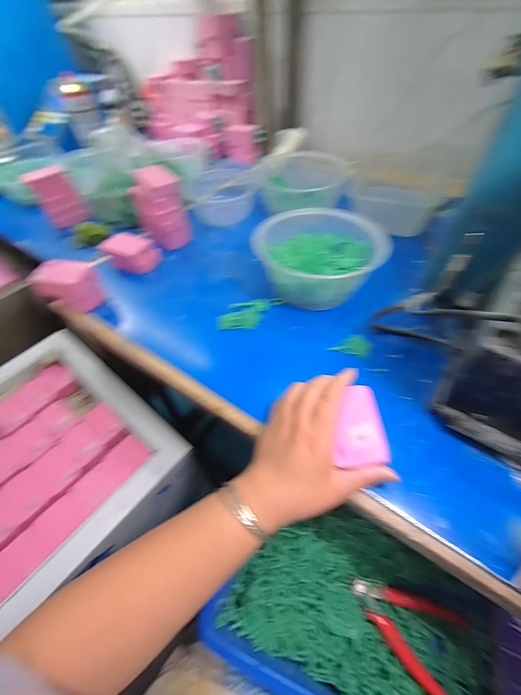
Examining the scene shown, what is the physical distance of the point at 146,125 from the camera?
885mm

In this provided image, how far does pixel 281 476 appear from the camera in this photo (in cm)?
24.7

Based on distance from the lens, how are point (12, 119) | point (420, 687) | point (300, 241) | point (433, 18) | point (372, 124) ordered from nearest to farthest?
1. point (420, 687)
2. point (300, 241)
3. point (433, 18)
4. point (372, 124)
5. point (12, 119)

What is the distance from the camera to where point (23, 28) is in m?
0.74

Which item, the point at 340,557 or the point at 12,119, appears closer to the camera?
the point at 340,557

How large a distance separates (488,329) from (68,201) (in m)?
0.72

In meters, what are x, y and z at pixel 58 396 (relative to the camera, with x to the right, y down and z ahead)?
(-0.377, 0.092, 0.549)

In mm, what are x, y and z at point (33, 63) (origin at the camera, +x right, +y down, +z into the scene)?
(-611, -766, 794)

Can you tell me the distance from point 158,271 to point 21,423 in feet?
1.16

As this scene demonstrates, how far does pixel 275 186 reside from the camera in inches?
21.63

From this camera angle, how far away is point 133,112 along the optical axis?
0.88 m

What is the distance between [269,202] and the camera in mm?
558

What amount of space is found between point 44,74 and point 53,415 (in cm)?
96.4

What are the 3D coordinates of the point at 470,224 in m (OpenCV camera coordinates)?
(0.227, -0.133, 0.318)

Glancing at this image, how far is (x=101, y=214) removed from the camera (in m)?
0.57

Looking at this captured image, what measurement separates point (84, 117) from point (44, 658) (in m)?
1.03

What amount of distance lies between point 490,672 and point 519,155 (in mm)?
480

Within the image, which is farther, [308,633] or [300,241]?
[300,241]

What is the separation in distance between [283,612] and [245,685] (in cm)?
6.6

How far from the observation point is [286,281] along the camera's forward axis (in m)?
0.38

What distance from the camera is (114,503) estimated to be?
0.41 metres

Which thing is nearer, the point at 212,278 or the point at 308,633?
the point at 308,633

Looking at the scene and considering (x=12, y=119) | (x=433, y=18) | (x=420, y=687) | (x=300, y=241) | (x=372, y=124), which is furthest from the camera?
(x=12, y=119)
